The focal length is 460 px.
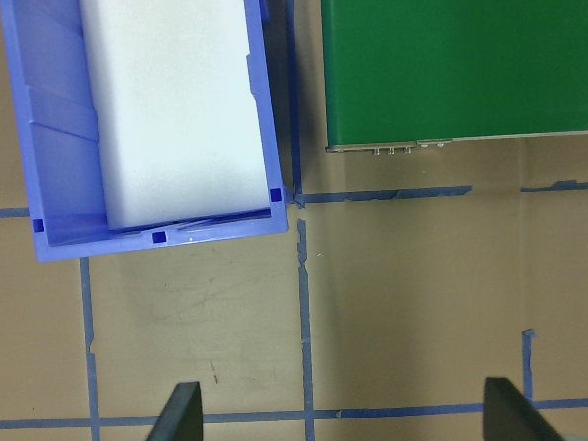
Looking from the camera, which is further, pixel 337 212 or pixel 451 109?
pixel 337 212

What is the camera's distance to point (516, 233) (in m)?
0.49

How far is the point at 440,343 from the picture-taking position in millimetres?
499

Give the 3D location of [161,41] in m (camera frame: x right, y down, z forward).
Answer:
(-0.132, -0.179, 0.466)

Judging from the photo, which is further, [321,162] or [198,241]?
[321,162]

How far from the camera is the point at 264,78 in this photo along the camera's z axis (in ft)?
1.18

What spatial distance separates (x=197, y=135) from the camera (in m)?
0.47

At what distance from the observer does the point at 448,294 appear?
49.5cm

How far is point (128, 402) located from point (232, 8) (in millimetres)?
438

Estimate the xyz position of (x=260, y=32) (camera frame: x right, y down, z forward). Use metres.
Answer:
(-0.026, -0.146, 0.361)

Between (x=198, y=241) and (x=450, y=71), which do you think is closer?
(x=198, y=241)

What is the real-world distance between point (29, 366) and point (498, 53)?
1.934 feet

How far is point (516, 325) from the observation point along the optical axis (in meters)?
0.49

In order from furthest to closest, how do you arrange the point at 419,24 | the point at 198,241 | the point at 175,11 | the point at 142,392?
the point at 142,392 → the point at 175,11 → the point at 419,24 → the point at 198,241

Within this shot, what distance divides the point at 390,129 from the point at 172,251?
26.6 centimetres

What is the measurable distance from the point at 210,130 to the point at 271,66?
9.9 centimetres

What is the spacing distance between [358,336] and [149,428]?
0.26 meters

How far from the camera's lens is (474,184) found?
0.49 m

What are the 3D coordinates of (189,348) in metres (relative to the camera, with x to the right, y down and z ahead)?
(-0.116, 0.143, 0.514)

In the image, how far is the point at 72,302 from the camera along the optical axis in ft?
1.70

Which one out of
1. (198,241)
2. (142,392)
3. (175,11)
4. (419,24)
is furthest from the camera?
(142,392)

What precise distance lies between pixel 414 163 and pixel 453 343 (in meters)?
0.20

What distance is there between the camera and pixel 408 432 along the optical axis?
0.51 metres
